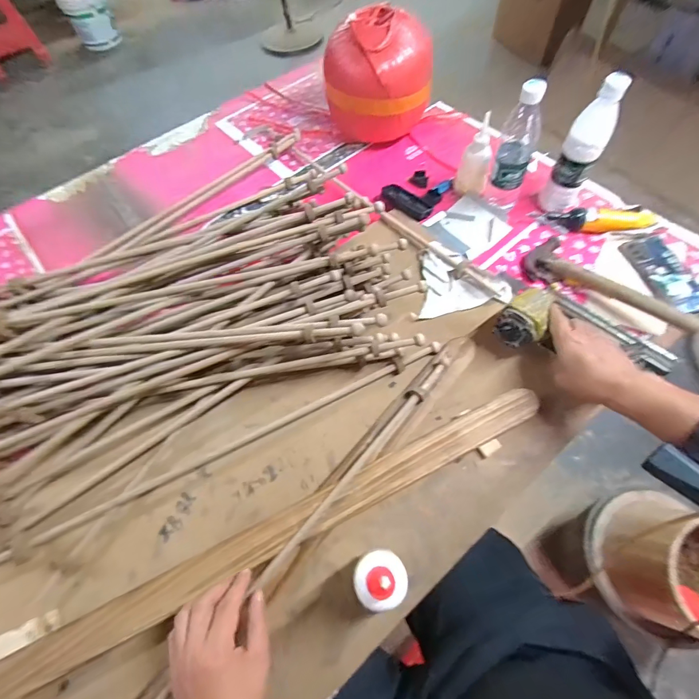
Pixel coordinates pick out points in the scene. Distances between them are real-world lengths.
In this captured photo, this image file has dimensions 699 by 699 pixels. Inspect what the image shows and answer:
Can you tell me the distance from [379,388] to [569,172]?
1.600 feet

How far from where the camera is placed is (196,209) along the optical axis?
0.796 metres

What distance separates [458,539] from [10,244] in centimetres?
98.3

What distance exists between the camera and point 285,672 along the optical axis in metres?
0.439

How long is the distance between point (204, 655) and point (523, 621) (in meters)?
0.365

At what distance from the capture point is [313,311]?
1.848 ft

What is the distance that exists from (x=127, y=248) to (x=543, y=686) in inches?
35.49

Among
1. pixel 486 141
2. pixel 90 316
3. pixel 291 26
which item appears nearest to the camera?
pixel 90 316

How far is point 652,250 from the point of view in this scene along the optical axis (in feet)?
2.161

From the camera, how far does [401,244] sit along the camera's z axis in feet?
2.028

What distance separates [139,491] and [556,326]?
24.44 inches

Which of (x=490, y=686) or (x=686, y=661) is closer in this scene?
(x=490, y=686)

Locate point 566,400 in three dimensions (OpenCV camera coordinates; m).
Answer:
(0.289, 0.068, 0.513)

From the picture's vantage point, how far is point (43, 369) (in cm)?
53.8

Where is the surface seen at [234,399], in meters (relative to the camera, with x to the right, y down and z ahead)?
(-0.174, 0.075, 0.579)

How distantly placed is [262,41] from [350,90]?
68.03 inches

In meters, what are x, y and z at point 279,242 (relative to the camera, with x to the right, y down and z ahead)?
(-0.112, -0.172, 0.619)

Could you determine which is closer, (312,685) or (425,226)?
(312,685)

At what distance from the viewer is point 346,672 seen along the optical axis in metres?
0.442

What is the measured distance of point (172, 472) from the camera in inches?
21.54

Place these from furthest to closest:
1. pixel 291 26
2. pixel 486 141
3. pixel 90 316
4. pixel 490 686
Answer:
pixel 291 26 > pixel 486 141 > pixel 90 316 > pixel 490 686

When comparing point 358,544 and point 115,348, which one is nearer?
point 358,544

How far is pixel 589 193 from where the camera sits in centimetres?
74.1
